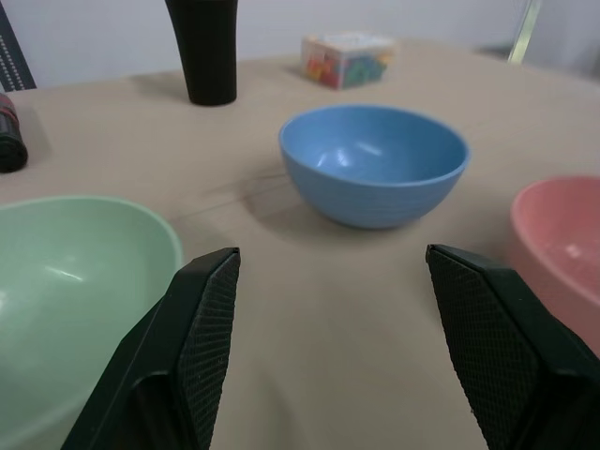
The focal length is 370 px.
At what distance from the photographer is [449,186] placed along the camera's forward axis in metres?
0.226

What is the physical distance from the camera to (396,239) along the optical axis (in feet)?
0.845

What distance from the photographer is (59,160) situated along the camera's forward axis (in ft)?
1.163

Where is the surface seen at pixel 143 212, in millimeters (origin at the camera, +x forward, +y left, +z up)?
(192, 81, 7)

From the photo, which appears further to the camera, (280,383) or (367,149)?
(367,149)

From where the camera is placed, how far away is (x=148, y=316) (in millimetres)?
67

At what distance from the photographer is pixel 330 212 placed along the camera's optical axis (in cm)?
24.9

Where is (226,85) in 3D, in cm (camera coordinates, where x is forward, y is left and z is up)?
(46.2, 9.3, 17.5)

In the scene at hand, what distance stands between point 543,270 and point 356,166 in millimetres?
179

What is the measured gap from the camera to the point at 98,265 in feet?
0.666

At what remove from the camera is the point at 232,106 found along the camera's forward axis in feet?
1.556

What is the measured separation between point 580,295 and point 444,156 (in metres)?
0.145

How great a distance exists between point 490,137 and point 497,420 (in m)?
0.399

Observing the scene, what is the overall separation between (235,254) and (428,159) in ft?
0.753

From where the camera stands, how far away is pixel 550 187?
228 mm

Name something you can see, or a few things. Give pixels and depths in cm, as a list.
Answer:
- blue bowl (375, 163): 31.6 cm

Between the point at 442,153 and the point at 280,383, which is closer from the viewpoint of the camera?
the point at 280,383

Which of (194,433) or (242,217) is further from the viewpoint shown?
(242,217)
